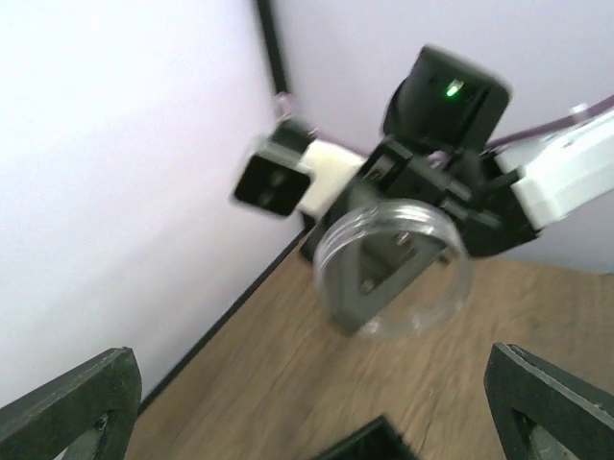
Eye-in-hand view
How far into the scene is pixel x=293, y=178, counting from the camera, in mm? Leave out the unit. 235
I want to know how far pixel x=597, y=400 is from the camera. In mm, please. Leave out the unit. 64
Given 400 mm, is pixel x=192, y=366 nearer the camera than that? no
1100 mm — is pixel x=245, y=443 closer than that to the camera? yes
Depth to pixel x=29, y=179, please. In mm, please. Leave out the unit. 443
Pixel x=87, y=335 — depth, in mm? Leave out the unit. 526
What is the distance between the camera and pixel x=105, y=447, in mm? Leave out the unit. 81
